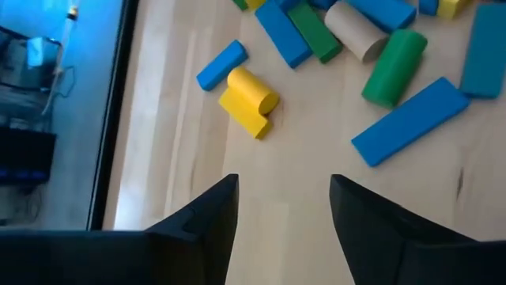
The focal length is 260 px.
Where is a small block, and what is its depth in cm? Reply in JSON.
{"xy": [439, 101], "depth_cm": 20.8}
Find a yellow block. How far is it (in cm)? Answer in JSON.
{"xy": [250, 119], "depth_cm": 29.3}
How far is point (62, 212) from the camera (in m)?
2.360
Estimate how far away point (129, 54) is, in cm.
46.2
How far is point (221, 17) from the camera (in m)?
0.361
